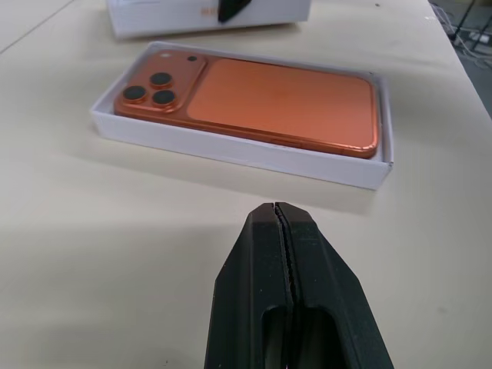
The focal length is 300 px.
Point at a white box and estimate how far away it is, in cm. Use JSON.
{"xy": [366, 173], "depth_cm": 15.9}
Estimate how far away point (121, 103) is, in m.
0.17
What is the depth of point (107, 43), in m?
0.27
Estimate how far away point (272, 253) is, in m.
0.07
